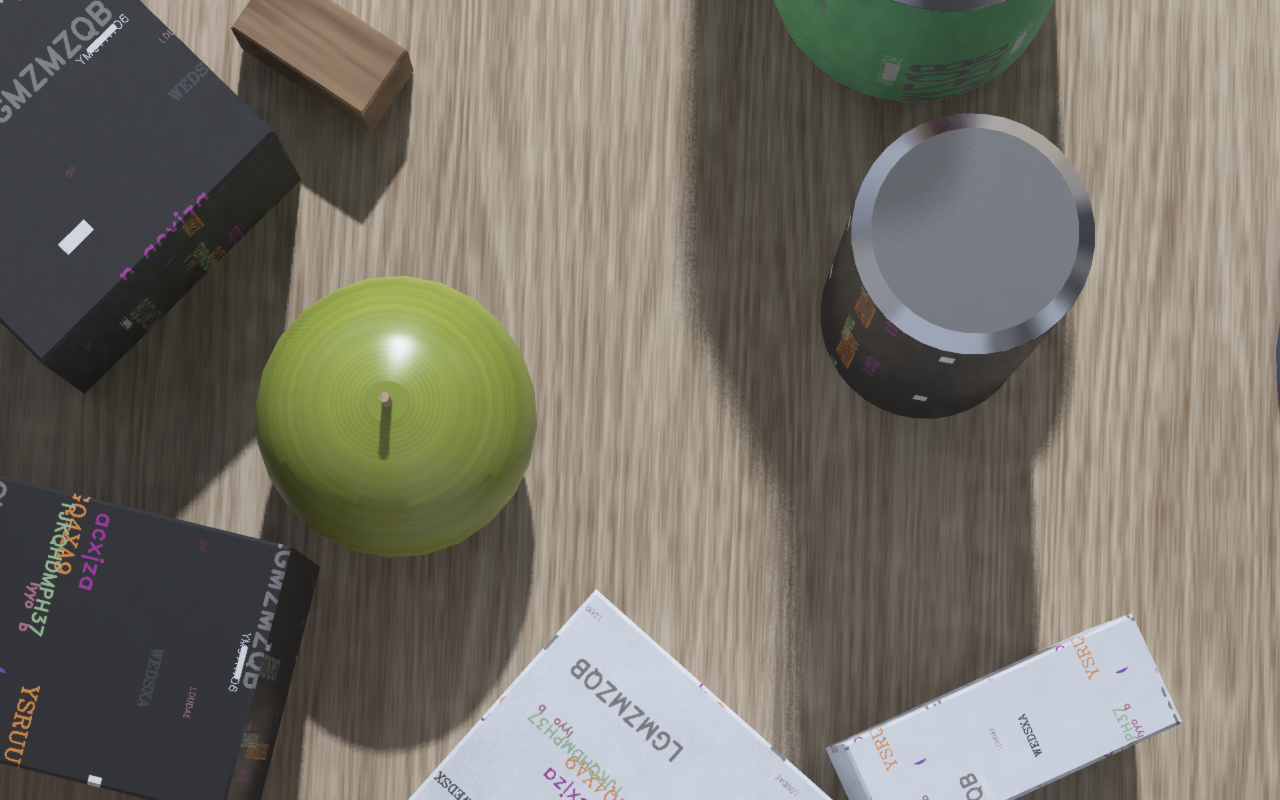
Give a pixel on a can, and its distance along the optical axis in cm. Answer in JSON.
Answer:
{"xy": [955, 264], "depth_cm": 72.0}

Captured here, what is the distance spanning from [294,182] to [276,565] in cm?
12.3

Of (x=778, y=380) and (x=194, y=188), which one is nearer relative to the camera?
(x=194, y=188)

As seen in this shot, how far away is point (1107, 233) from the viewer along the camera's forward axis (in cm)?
85.6

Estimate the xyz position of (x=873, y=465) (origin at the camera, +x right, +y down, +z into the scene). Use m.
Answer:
(0.059, 0.017, 0.849)

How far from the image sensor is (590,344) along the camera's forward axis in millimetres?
853

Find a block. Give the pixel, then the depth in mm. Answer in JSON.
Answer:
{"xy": [326, 55], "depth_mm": 836}

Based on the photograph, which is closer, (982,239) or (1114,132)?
(982,239)

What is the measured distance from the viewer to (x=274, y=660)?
2.614ft

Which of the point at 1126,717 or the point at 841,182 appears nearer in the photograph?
the point at 1126,717

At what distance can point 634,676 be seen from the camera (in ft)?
2.113

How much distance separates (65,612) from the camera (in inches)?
30.47

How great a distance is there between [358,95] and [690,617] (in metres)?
0.156

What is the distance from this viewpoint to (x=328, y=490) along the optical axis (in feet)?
2.605

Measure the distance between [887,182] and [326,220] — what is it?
190 mm

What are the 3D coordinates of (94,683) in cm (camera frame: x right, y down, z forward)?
(-12.6, 6.5, 77.2)

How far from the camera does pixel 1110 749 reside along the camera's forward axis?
0.765 m

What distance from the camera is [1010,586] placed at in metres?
0.846
